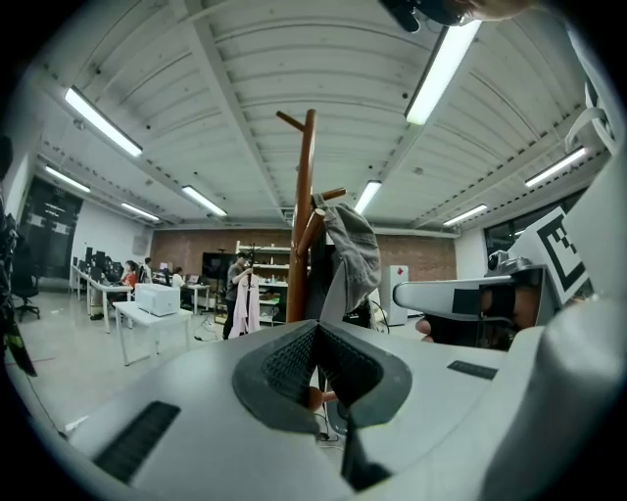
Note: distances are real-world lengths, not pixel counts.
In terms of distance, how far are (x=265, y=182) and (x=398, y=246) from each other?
368.9cm

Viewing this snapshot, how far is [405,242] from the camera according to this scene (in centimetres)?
387.3

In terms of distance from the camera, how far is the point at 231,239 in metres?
3.779

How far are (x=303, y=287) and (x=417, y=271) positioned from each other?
4.613m

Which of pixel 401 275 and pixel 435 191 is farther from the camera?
pixel 401 275

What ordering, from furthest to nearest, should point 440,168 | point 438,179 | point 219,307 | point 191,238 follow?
point 191,238 > point 219,307 > point 438,179 > point 440,168

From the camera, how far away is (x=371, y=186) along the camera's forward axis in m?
1.953

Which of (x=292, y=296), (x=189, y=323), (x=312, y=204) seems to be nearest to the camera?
(x=292, y=296)

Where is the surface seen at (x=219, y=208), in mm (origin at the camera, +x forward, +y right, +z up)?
(2635, -1915, 812)

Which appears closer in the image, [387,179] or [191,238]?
[387,179]

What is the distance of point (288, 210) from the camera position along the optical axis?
10.913 feet

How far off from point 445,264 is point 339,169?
14.393 feet

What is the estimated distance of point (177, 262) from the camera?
138.31 inches

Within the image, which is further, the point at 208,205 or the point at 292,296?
the point at 208,205

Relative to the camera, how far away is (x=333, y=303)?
0.173 meters

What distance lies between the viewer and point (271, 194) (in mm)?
2561

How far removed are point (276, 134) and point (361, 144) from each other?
42.20 inches

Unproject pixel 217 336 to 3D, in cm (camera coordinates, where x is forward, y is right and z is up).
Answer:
(216.7, -177.4, -158.4)

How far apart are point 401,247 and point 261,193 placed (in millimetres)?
3837

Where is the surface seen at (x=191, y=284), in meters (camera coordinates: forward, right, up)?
(3.383, -3.451, -0.989)

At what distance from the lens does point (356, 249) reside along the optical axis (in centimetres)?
20.8

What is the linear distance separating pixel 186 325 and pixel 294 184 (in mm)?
2656

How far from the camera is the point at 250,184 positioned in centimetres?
250.2
